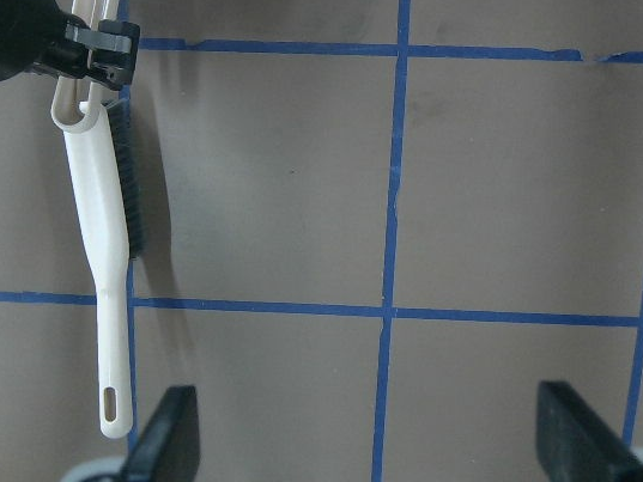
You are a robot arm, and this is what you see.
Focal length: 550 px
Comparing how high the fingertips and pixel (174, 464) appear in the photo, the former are higher.
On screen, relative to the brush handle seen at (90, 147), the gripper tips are lower.
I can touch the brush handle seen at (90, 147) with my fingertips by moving 20cm to the left, 7cm up and 30cm forward.
